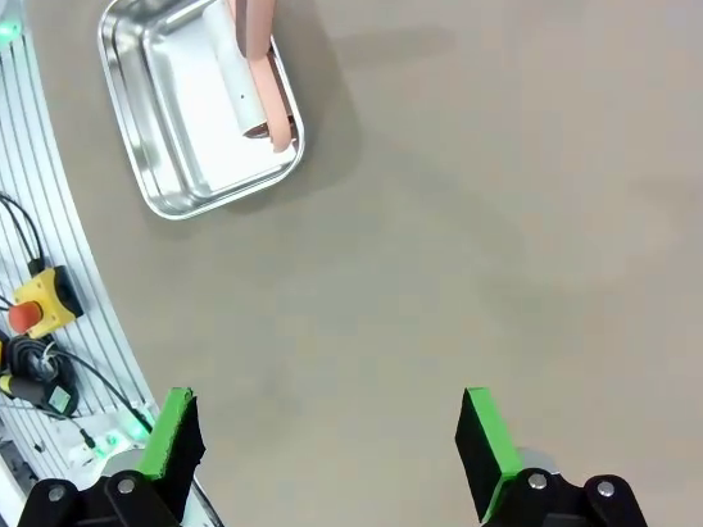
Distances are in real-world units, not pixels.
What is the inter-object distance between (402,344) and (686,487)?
1.141 feet

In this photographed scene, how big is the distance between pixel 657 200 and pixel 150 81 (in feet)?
1.349

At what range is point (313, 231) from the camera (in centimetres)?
35.1

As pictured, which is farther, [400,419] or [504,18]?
[400,419]

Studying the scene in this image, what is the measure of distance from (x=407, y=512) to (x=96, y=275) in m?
0.485

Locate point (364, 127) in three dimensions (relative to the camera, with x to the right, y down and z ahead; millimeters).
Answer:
(10, -99, 329)

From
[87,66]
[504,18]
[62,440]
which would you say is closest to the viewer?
[504,18]

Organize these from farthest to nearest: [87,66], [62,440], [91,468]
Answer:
[62,440], [91,468], [87,66]

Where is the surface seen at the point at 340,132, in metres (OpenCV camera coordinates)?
(-0.008, -0.096, 0.332)

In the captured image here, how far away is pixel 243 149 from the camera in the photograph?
0.345 m

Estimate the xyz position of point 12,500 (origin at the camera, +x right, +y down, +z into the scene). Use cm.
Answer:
(-69.3, 47.8, 67.5)

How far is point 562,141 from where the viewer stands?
307 millimetres

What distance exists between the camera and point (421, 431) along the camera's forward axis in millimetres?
374

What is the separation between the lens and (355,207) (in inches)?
13.48

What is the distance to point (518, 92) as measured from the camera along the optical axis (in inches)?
12.01

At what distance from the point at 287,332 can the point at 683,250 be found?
1.088 feet

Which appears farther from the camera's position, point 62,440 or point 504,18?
point 62,440

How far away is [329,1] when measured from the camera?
311mm

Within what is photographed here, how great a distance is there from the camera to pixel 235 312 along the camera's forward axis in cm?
37.6

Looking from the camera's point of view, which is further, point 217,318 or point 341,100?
point 217,318

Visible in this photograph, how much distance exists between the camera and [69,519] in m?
0.074

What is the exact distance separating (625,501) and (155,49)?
0.408 metres

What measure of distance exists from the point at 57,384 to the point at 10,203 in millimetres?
283
